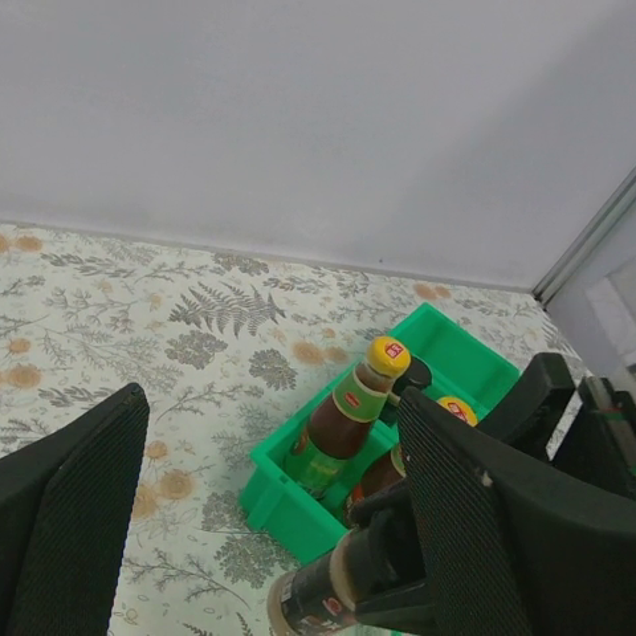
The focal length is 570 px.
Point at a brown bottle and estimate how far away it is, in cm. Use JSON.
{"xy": [335, 431], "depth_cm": 46.7}
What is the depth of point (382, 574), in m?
0.236
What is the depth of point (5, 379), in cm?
52.2
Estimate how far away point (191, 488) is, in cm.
50.9
